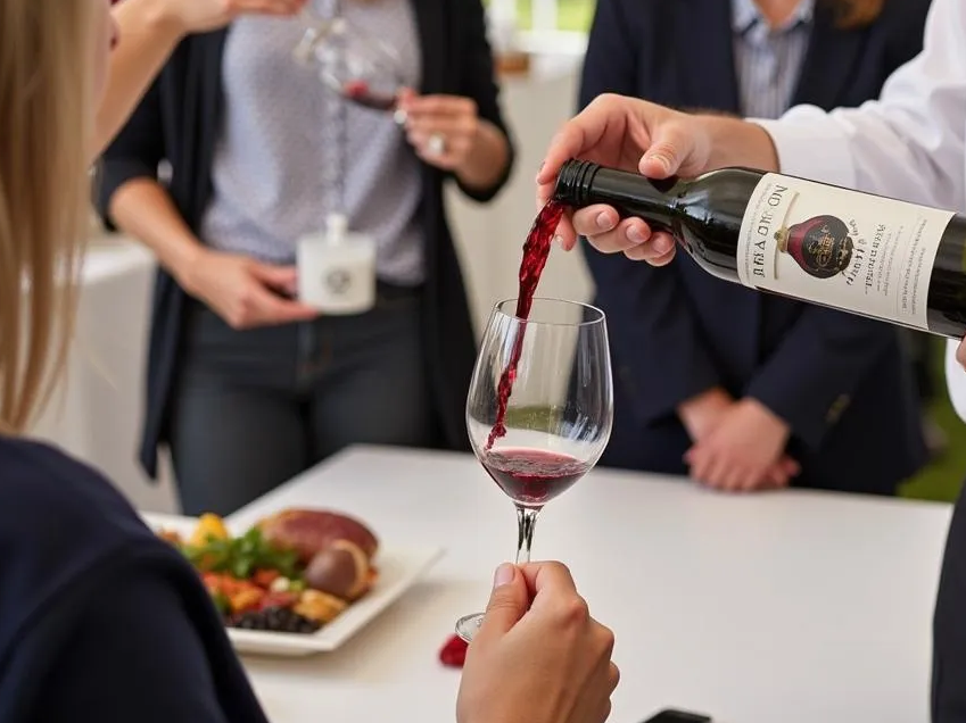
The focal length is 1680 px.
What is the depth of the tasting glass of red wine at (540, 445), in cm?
132.7
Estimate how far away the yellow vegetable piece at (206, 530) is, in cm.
195.6
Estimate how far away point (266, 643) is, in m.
1.804
